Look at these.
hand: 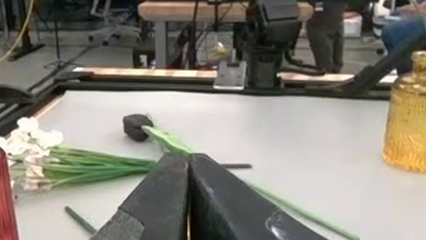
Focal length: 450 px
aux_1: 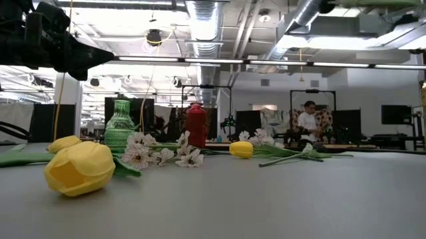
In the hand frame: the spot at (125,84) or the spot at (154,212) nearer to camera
The spot at (154,212)

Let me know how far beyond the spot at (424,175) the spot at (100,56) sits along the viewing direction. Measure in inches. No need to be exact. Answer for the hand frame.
Roughly 146 in

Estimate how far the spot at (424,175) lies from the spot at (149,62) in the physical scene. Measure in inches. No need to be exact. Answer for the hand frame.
Roughly 97 in

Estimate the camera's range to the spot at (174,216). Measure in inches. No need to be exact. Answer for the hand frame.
Roughly 3 in

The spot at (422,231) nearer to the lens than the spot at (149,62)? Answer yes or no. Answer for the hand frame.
Yes

